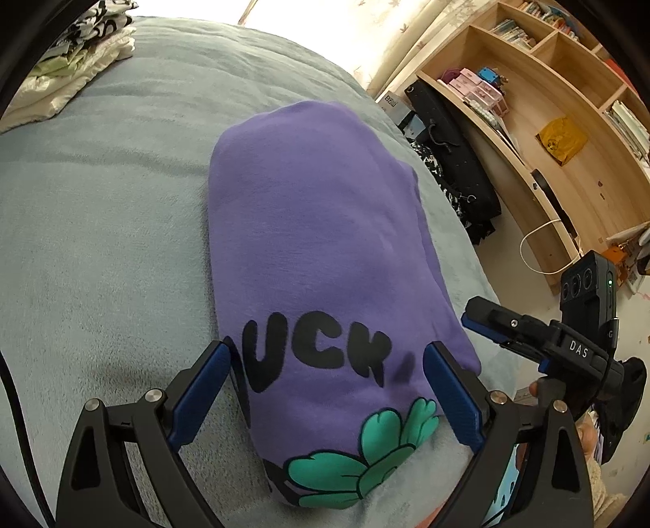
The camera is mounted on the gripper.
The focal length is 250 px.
[request] Which object, point (370, 339) or point (524, 198), has more distance to the camera?
[reply] point (524, 198)
[request] Who is nearer to the camera, point (301, 401) or the folded purple sweatshirt near (321, 252)?
[reply] point (301, 401)
[request] What depth does the camera see point (514, 373) at?
[reply] 13.4 inches
